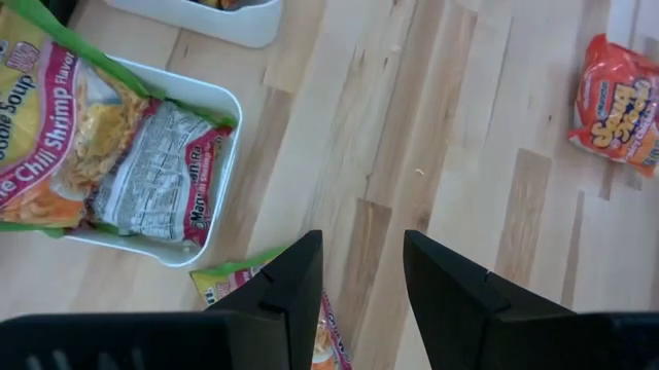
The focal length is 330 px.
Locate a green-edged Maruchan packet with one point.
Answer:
(229, 283)

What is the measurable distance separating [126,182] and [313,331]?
0.242 meters

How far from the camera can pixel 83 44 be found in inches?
9.04

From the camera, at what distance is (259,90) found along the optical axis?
34.5 cm

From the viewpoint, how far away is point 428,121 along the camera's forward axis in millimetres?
376

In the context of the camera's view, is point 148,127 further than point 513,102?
No

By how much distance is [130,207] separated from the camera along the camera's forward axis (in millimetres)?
262

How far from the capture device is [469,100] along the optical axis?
38.8 cm

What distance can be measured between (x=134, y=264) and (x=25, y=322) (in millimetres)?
314

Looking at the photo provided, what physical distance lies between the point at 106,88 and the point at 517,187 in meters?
0.412

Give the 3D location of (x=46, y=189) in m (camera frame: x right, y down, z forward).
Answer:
(-0.190, 0.001, 0.220)

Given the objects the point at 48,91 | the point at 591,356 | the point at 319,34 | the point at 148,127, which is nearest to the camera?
the point at 591,356

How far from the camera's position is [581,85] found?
39.2 centimetres

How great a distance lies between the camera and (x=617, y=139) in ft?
1.233

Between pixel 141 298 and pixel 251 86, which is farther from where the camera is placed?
pixel 251 86

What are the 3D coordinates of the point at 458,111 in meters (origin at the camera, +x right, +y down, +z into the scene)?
(0.146, -0.088, 0.384)

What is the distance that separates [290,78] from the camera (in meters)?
0.353

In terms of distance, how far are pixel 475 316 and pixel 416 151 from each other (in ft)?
1.048
